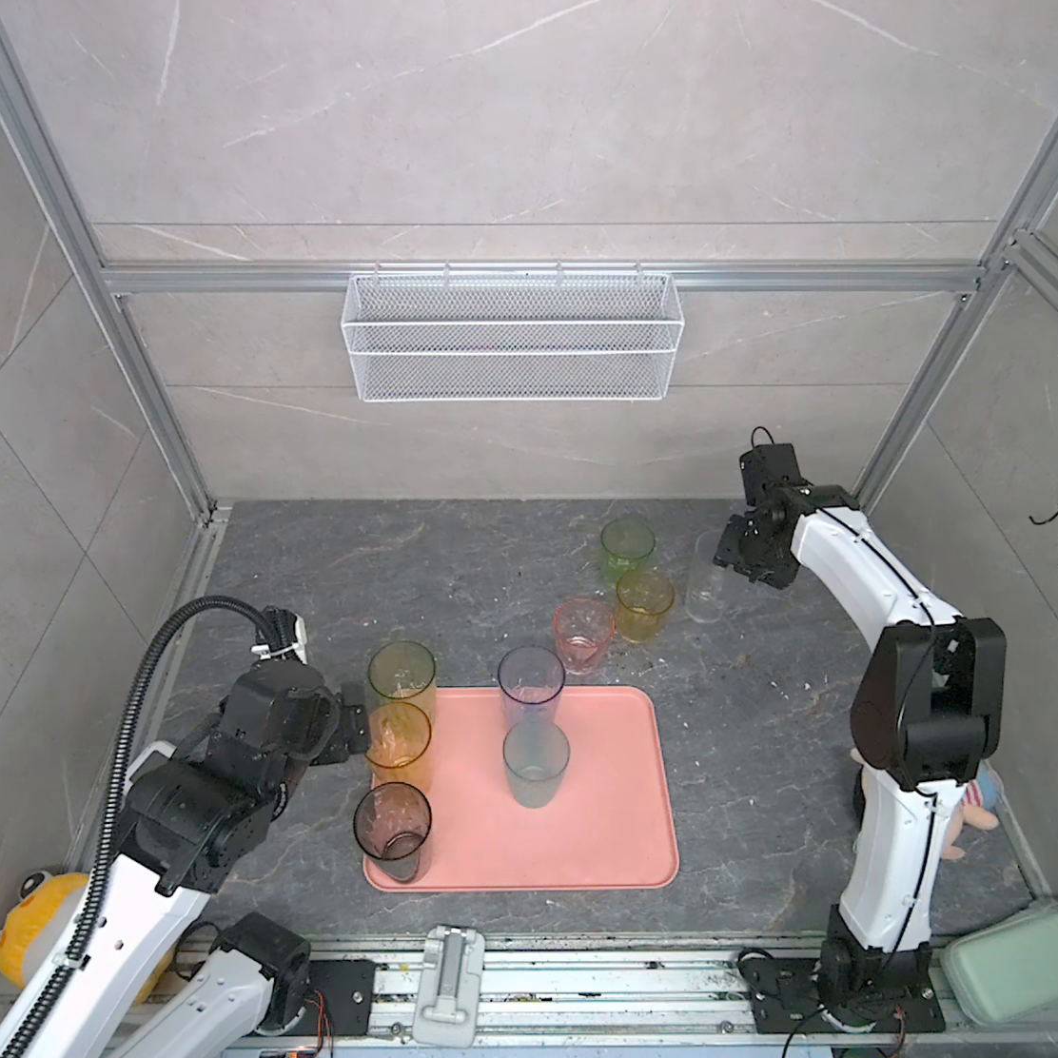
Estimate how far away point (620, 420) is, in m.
1.142
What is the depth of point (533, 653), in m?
0.865
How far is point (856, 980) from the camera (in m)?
0.657
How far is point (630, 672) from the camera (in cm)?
101.1
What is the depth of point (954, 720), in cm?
55.8
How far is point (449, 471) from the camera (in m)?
1.225
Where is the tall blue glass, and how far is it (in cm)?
(523, 671), 85.3 cm
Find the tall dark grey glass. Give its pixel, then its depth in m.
(392, 831), 0.834 m
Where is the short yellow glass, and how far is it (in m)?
(640, 594), 1.042 m
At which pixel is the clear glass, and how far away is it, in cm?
(706, 593), 101.7 cm
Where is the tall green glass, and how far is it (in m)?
(393, 669), 0.875 m
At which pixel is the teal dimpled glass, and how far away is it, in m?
(536, 754), 0.908 m
